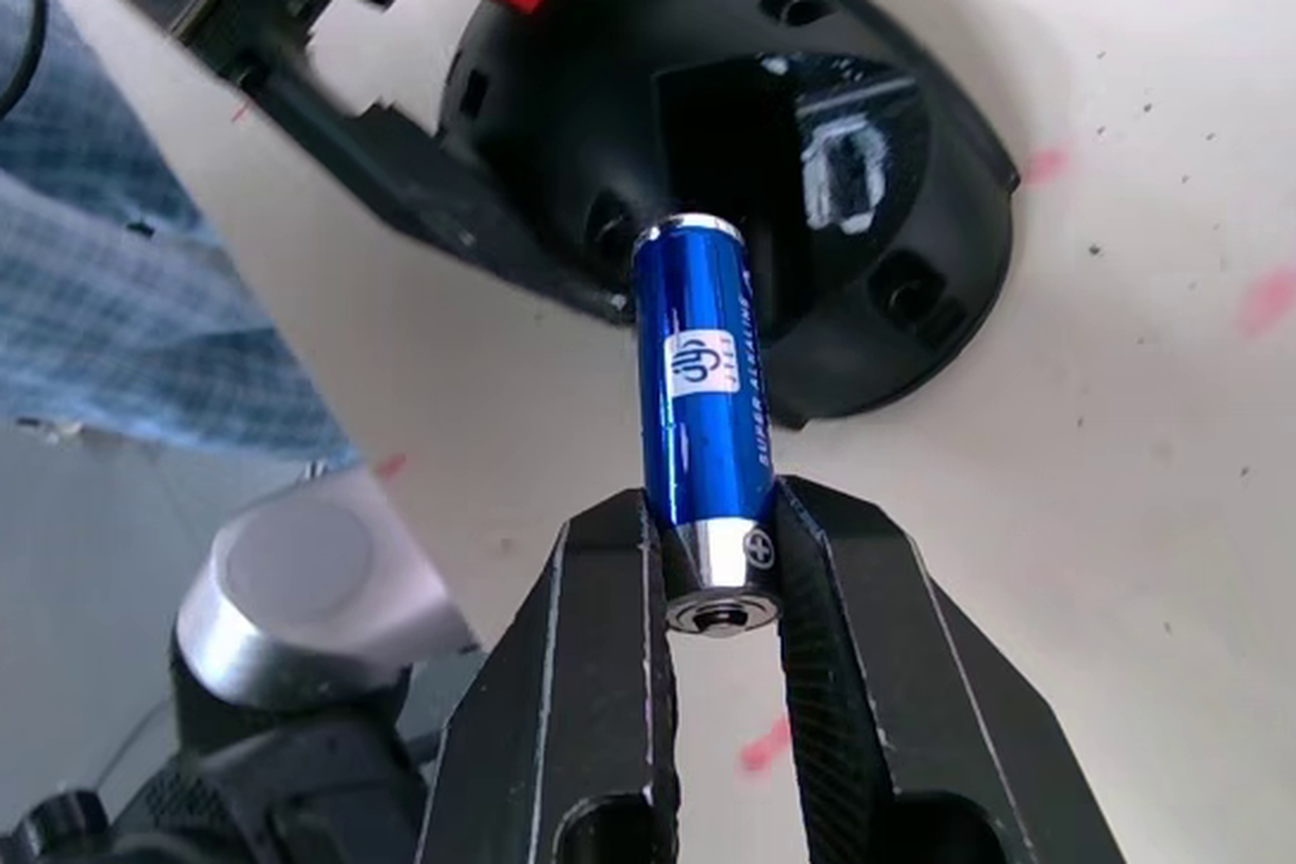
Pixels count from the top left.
**Question:** How wide does the small blue cylindrical battery at (703, 414) measure, in cm?
**Answer:** 1.5cm

